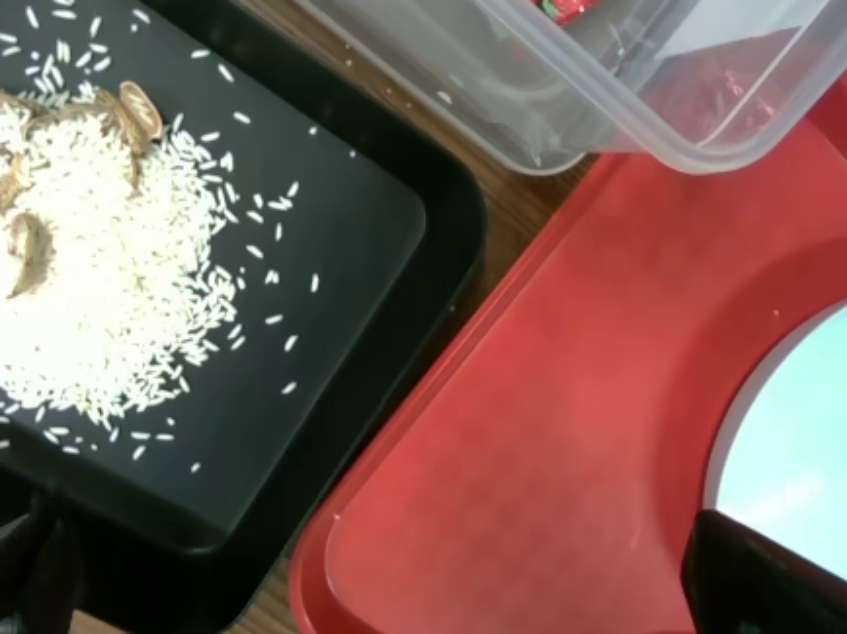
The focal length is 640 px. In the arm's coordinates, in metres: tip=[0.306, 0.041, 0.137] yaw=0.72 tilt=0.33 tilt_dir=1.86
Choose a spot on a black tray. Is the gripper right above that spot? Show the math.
Black tray: at (188, 533)
Where the gripper would land: (325, 349)
Offset right in the picture ≈ -0.053 m
Offset up in the picture ≈ -0.073 m
Picture right, in the arm's axes = (cos(yaw), sin(yaw)) = (cos(0.72), sin(0.72)) = (0.752, 0.659)
Picture up, in the arm's axes = (-sin(yaw), cos(yaw)) = (-0.659, 0.752)
Move = offset right * picture right + offset up * picture up = -0.053 * (0.752, 0.659) + (-0.073) * (-0.659, 0.752) = (0.008, -0.090) m
Target = tip + move = (0.306, 0.041) + (0.008, -0.090) = (0.314, -0.049) m
Distance to move = sqrt(0.008^2 + (-0.090)^2) = 0.090 m
Lined up (within 0.02 m)? 0.090 >= 0.02, so no
